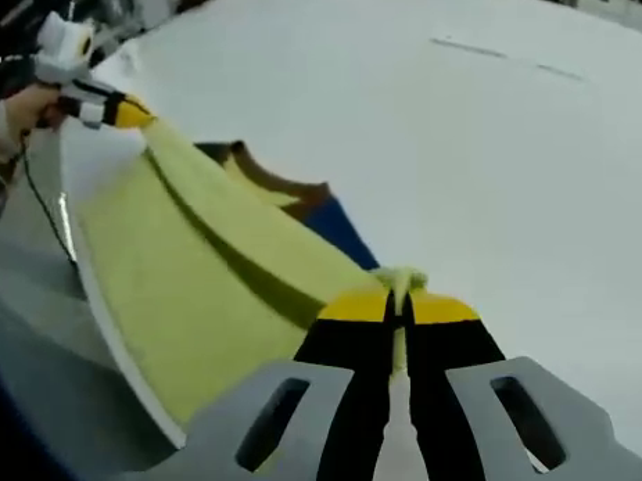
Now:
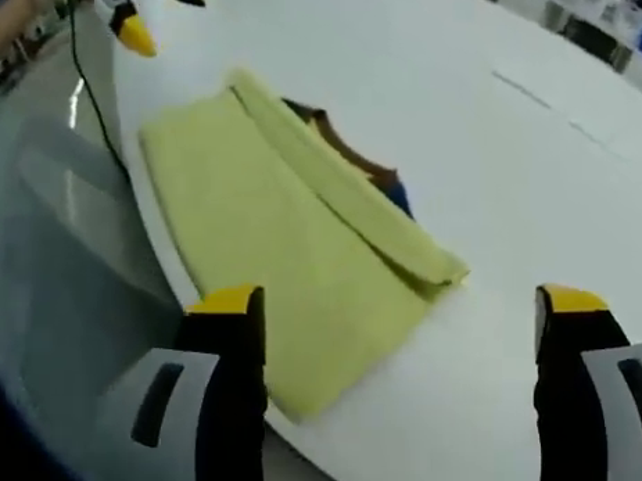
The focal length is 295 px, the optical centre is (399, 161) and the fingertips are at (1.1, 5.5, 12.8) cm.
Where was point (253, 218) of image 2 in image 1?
[171, 284]
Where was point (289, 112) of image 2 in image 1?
[200, 157]
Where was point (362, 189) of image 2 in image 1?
[270, 222]
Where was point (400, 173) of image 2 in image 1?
[331, 186]
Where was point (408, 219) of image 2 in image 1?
[325, 242]
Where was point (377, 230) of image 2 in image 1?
[287, 266]
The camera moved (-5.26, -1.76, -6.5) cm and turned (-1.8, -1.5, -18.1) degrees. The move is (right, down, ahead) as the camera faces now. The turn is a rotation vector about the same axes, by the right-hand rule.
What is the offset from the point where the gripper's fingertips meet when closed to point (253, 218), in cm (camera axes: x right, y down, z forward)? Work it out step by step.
Match in image 1: (171, 284)
Lens distortion: too large to triangulate
Estimated depth ≈ 22.7 cm
Right of the camera ≈ -12.5 cm
Down from the camera ≈ 4.8 cm
From the fingertips = (right, down, depth) - fingertips = (-12.5, 4.8, 22.7) - (1.1, 5.5, 12.8) = (-13.6, -0.7, 9.9) cm
If I closed now, would that point be between the fingertips? no
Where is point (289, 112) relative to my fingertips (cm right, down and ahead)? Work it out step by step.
Match in image 1: (200, 157)
Lens distortion: too large to triangulate
Estimated depth ≈ 31.5 cm
Right of the camera ≈ -12.5 cm
Down from the camera ≈ -5.5 cm
From the fingertips = (right, down, depth) - fingertips = (-12.5, -5.5, 31.5) - (1.1, 5.5, 12.8) = (-13.6, -11.0, 18.7) cm
If I closed now, would that point be between the fingertips? no
